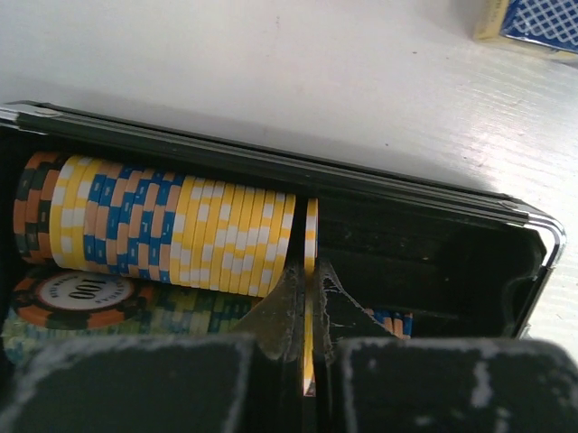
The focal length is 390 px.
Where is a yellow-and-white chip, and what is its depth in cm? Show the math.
Pixel: (191, 216)
Opposite edges: (182, 284), (197, 177)
Size in the image = √((197 − 182)² + (284 − 177)²) = 108 px
Physical size ≈ 3.6 cm
Depth = focal length × physical size / size in the image = 390 × 3.6 / 108 = 13.0 cm
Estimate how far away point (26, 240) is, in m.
0.120
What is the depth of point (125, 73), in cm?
14.6
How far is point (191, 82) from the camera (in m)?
0.149
